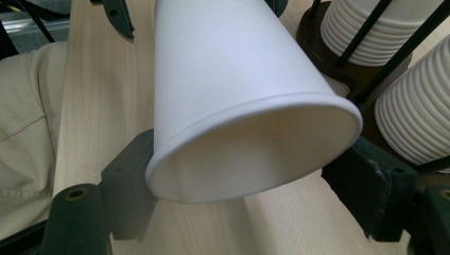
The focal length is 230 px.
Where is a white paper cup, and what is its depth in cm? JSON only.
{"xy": [239, 90], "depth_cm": 5.3}
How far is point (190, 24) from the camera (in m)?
0.07
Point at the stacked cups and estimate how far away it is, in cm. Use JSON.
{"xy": [419, 112], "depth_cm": 14.0}
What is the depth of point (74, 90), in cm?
19.2
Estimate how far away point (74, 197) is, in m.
0.06
